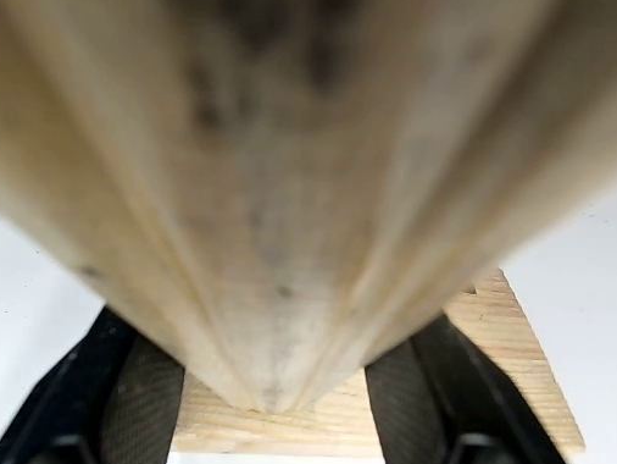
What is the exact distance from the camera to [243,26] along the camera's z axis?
1.74 inches

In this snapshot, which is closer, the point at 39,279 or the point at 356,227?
the point at 356,227

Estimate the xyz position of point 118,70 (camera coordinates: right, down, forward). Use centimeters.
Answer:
(-2.4, -2.0, 4.7)

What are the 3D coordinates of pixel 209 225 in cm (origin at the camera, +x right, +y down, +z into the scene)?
(-1.4, -0.1, 5.2)

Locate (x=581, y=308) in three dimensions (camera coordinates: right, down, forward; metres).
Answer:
(0.208, 0.059, 0.293)

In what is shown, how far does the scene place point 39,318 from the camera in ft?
0.677

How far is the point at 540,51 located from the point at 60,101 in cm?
6.2

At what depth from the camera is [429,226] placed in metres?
0.054

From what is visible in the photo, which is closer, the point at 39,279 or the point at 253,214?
the point at 253,214

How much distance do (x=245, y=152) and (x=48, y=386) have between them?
0.050 m

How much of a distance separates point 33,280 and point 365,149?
251 mm

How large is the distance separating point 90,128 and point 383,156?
0.129 ft

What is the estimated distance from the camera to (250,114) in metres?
0.047

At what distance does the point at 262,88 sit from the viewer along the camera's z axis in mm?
46

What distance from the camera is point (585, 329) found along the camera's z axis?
28.0 cm

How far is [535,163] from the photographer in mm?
56

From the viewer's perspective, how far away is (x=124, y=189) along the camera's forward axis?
52mm

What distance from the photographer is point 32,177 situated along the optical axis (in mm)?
52

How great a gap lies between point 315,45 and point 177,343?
0.054m

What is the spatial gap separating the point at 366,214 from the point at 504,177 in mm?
21
